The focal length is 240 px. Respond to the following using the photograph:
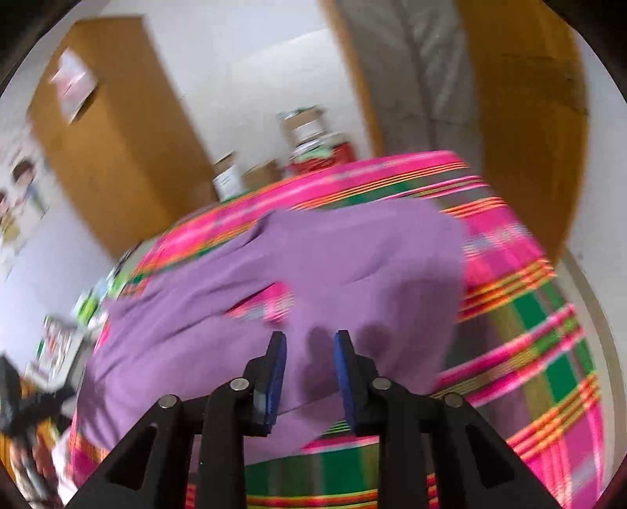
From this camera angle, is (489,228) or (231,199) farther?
(231,199)

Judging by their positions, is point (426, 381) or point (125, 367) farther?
point (125, 367)

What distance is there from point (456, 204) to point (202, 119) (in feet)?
4.845

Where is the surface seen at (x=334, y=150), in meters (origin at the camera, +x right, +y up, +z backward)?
(0.110, 0.573, -1.010)

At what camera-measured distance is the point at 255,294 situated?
0.917 ft

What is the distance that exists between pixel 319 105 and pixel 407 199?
44.21 inches

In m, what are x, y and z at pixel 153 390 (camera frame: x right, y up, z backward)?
(-0.183, -0.136, -0.213)

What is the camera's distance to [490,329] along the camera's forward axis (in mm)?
158

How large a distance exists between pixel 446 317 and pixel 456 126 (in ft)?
5.647

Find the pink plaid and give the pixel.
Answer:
(529, 333)

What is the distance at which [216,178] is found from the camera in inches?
51.63

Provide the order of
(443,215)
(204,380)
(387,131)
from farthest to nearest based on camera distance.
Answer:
1. (387,131)
2. (443,215)
3. (204,380)

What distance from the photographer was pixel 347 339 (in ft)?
0.360

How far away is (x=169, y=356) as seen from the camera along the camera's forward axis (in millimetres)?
240

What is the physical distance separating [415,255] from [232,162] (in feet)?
4.532

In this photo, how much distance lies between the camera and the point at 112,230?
107.4 centimetres

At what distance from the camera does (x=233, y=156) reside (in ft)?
4.236

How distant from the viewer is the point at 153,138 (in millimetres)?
857
